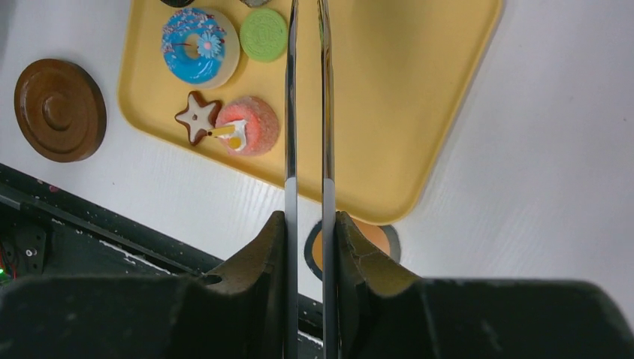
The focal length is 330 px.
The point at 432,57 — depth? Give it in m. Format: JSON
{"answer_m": 0.263}
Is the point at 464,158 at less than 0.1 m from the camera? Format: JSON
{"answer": false}
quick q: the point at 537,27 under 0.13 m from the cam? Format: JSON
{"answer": false}
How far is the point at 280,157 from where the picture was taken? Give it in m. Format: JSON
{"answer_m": 0.308}
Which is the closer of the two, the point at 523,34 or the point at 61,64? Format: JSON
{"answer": "point at 523,34"}
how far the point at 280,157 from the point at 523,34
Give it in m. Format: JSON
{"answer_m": 0.221}
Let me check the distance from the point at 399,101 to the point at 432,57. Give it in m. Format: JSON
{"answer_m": 0.042}
